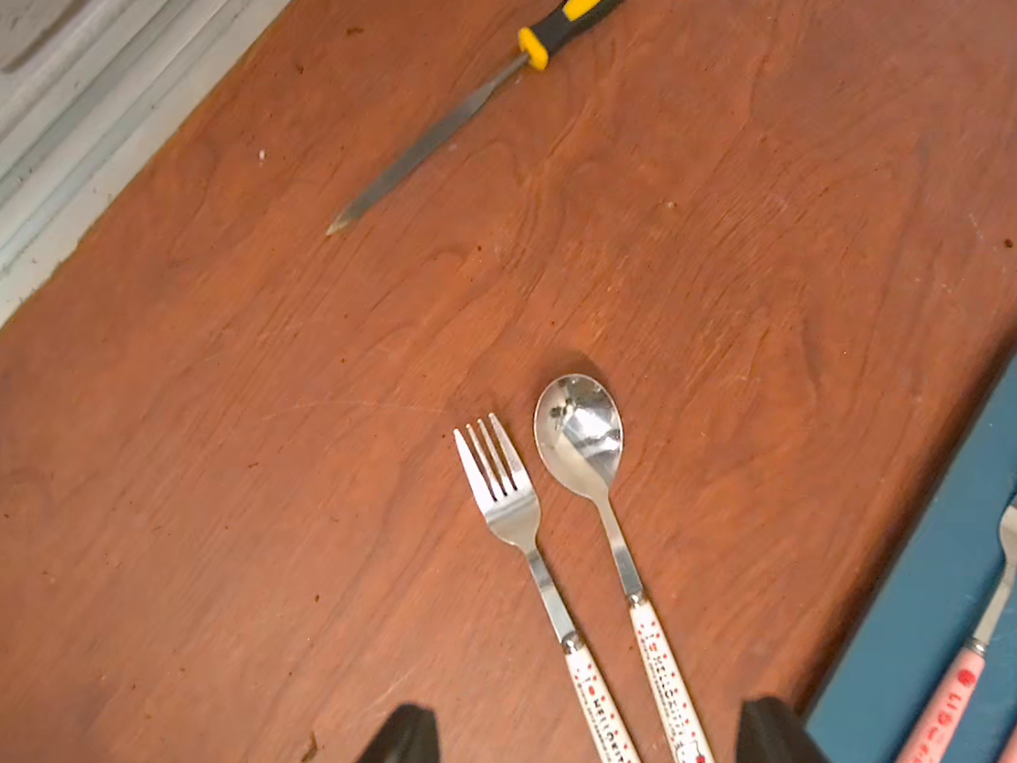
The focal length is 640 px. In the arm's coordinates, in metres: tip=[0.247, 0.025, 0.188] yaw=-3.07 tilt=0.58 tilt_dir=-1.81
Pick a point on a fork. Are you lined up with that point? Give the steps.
Fork: at (489, 460)
Spot straight below the gripper: (512, 511)
Error right in the picture ≈ -0.010 m
Error up in the picture ≈ 0.021 m
Picture right, in the arm's axes = (cos(yaw), sin(yaw)) = (cos(-3.07), sin(-3.07)) = (-0.997, -0.072)
Picture up, in the arm's axes = (-sin(yaw), cos(yaw)) = (0.072, -0.997)
Move = error right * picture right + error up * picture up = -0.010 * (-0.997, -0.072) + 0.021 * (0.072, -0.997) = (0.011, -0.020) m
New position = tip + move = (0.247, 0.025) + (0.011, -0.020) = (0.258, 0.005) m
Distance to move = sqrt(0.011^2 + (-0.020)^2) = 0.023 m
Lined up (within 0.02 m)? 0.023 >= 0.02, so no
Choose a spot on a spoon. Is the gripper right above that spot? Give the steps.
Spoon: at (579, 420)
Spot straight below the gripper: (512, 511)
Error right in the picture ≈ 0.027 m
Error up in the picture ≈ 0.037 m
Picture right, in the arm's axes = (cos(yaw), sin(yaw)) = (cos(-3.07), sin(-3.07)) = (-0.997, -0.072)
Picture up, in the arm's axes = (-sin(yaw), cos(yaw)) = (0.072, -0.997)
Move = error right * picture right + error up * picture up = 0.027 * (-0.997, -0.072) + 0.037 * (0.072, -0.997) = (-0.024, -0.039) m
New position = tip + move = (0.247, 0.025) + (-0.024, -0.039) = (0.223, -0.014) m
Distance to move = sqrt((-0.024)^2 + (-0.039)^2) = 0.046 m
Lined up (within 0.02 m)? 0.046 >= 0.02, so no
